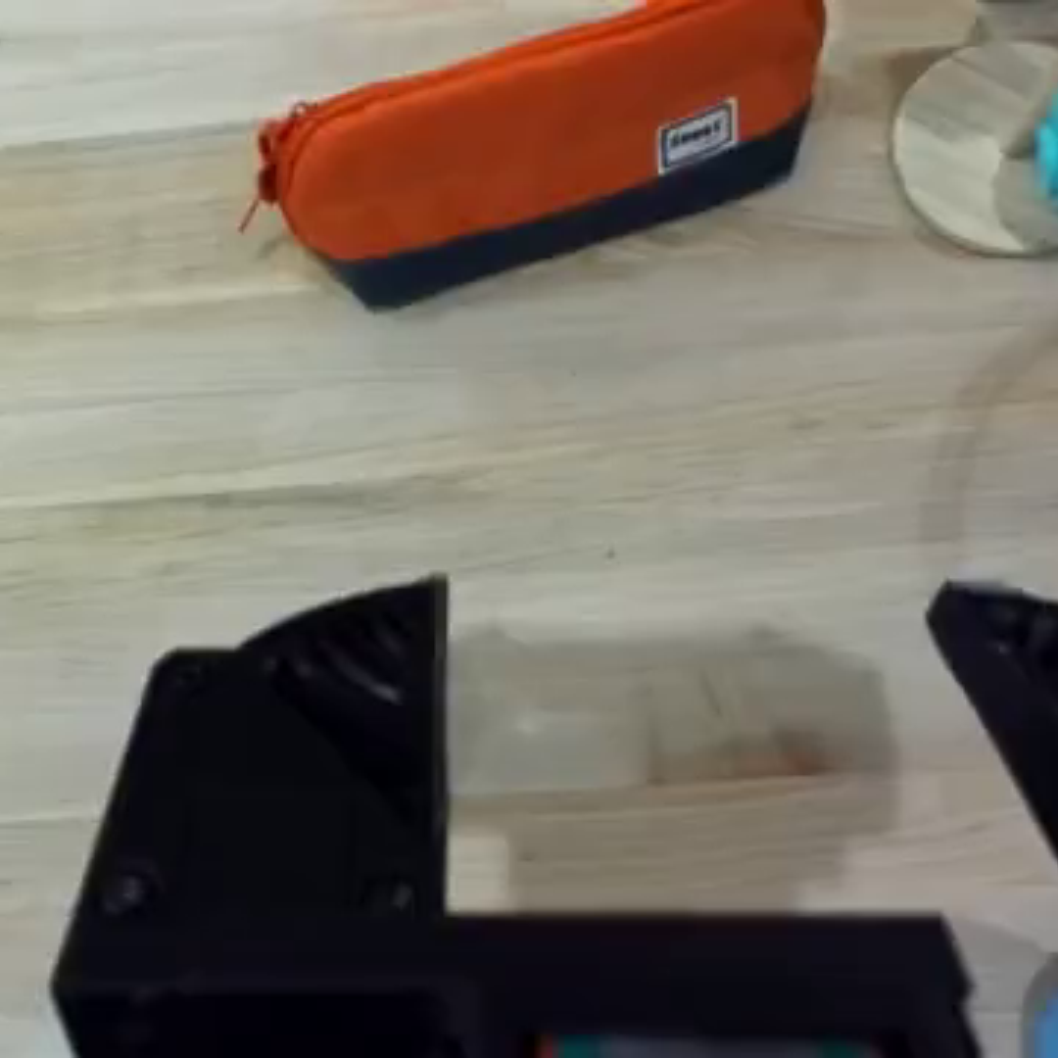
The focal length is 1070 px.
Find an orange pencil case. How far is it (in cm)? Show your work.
Position in the image: (548, 142)
Opposite edges: (287, 224), (822, 63)
Size in pixels = √((822 − 287)² + (224 − 63)²) = 559 px
Real size ≈ 23.4 cm
Distance = focal length × real size / size in pixels = 1070 × 23.4 / 559 = 44.8 cm
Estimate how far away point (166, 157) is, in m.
0.532
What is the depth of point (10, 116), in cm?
54.9
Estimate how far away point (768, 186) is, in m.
0.490
